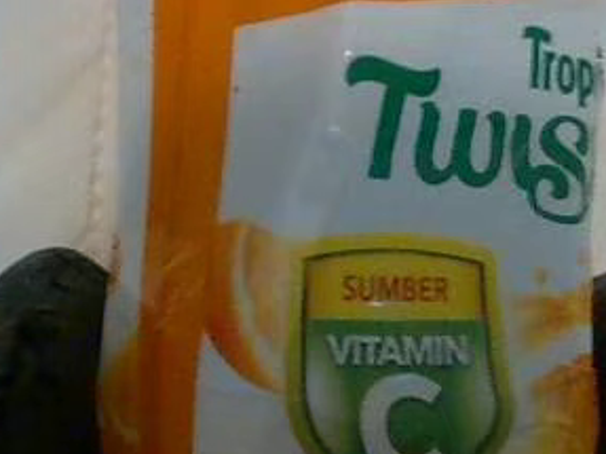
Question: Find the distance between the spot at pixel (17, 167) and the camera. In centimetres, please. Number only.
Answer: 10.8

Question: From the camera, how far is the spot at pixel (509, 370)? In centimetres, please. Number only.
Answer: 7.0

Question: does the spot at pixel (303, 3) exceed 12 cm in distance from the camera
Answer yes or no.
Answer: No.

